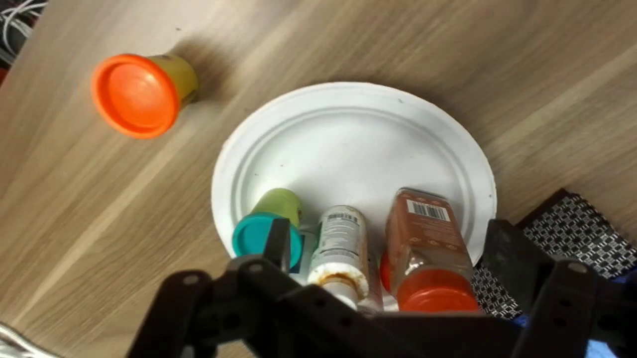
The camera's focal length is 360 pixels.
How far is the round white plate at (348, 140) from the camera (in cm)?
26.1
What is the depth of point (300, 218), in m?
0.304
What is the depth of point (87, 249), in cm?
35.8
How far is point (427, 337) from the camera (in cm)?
8.8
